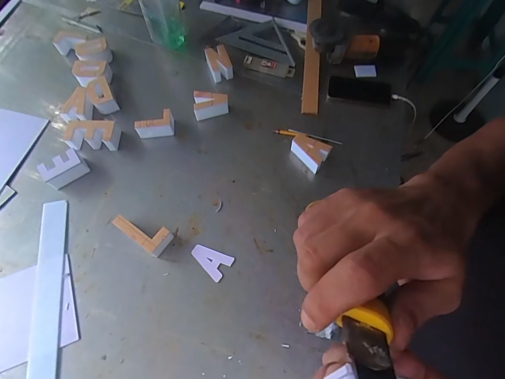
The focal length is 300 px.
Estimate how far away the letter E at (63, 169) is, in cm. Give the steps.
Edges: (43, 181), (83, 158)
Actual size ≈ 10.2 cm
Apparent size = √((83 − 43)² + (181 − 158)²) = 46 px
Depth = focal length × actual size ÷ apparent size = 300 × 10.2 ÷ 46 = 66.5 cm
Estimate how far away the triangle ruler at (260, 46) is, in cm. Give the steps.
Edges: (215, 38), (295, 65)
Actual size ≈ 24.1 cm
Apparent size = √((295 − 215)² + (65 − 38)²) = 84 px
Depth = focal length × actual size ÷ apparent size = 300 × 24.1 ÷ 84 = 86.1 cm
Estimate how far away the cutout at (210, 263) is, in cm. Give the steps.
Edges: (191, 251), (222, 275)
Actual size ≈ 8.0 cm
Apparent size = √((222 − 191)² + (275 − 251)²) = 39 px
Depth = focal length × actual size ÷ apparent size = 300 × 8.0 ÷ 39 = 61.5 cm
